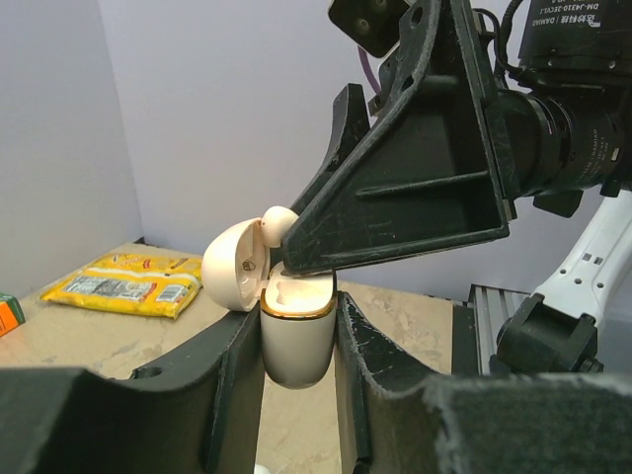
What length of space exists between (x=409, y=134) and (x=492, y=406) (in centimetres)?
12.6

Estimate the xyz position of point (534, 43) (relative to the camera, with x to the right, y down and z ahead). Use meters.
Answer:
(0.109, -0.100, 0.195)

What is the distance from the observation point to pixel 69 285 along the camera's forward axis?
650 millimetres

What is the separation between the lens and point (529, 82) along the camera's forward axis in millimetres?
204

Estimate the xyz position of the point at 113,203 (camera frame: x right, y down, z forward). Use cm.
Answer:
(-43.9, -7.6, 80.3)

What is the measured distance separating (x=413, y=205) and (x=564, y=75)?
12.5 cm

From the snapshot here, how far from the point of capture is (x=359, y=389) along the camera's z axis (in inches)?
2.51

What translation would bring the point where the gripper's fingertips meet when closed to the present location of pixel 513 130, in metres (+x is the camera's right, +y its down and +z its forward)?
(0.094, -0.073, 0.023)

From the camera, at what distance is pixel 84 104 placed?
70.6cm

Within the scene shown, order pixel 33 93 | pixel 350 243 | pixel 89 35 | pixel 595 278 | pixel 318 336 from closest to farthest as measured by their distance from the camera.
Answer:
pixel 318 336, pixel 350 243, pixel 595 278, pixel 33 93, pixel 89 35

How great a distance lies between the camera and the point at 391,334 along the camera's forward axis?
1.919 ft

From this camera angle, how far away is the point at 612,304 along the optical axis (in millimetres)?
635

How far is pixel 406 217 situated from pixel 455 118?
0.146 ft

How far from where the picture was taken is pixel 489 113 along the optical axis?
14.6 cm

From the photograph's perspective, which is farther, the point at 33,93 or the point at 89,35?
the point at 89,35

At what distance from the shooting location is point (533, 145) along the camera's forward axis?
0.177 meters

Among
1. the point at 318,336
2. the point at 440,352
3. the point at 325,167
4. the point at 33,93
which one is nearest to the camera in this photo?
the point at 318,336

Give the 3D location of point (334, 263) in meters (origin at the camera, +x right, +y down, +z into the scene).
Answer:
(0.004, 0.008, 0.128)

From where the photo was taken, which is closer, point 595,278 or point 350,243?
point 350,243

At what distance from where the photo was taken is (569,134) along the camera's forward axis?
18.8 centimetres

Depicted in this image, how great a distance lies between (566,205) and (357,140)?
133 millimetres

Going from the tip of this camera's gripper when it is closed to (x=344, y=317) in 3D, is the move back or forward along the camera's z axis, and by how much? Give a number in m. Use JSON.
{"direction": "back", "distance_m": 0.034}

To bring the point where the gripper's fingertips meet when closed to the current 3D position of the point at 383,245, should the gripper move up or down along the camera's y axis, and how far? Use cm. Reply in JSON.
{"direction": "up", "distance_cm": 2.3}

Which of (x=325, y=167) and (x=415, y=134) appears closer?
(x=415, y=134)

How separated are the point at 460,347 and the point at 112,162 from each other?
743mm

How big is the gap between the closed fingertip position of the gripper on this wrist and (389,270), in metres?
0.612
